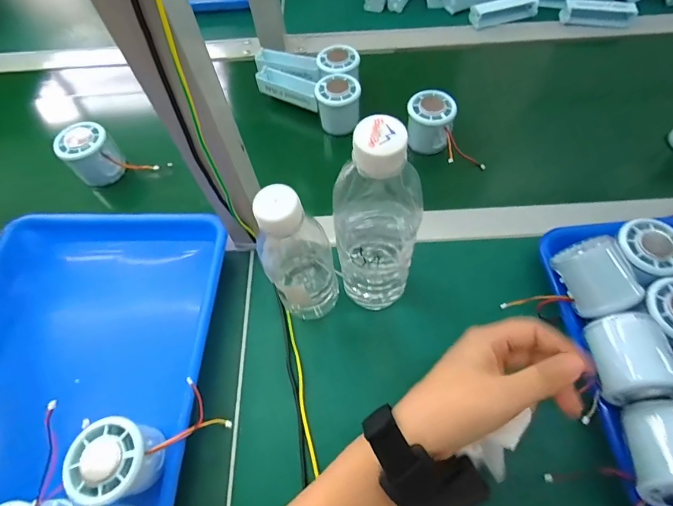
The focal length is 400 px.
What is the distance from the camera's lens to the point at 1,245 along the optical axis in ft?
1.446

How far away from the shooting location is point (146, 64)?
241mm

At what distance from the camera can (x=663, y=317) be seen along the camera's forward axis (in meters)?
0.325

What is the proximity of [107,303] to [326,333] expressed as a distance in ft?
1.034

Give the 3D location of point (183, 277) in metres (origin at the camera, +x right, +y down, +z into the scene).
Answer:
(-0.219, 0.034, 0.586)

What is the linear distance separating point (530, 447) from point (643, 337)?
0.429ft

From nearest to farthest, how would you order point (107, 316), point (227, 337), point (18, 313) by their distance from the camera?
point (227, 337), point (18, 313), point (107, 316)

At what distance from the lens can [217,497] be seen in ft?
1.145

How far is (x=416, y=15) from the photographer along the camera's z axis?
26.69 inches

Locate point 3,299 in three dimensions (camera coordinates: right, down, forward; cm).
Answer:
(-35.4, 4.8, 44.3)

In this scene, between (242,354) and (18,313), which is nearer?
(242,354)

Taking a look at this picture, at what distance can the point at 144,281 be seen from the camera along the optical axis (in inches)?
22.00

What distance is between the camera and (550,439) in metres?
0.340

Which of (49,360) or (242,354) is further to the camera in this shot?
(49,360)

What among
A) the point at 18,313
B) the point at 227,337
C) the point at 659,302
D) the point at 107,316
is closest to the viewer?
the point at 659,302

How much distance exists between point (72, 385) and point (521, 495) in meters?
0.495

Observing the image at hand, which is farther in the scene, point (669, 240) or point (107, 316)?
point (107, 316)

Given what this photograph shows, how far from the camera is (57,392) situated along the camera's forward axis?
0.482 m

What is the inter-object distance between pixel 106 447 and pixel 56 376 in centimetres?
22.4

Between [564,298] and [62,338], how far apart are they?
0.553 m

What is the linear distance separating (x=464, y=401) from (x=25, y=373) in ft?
1.530

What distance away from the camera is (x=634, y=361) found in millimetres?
305

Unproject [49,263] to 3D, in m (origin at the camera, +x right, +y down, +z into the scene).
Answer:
(-0.335, 0.011, 0.481)
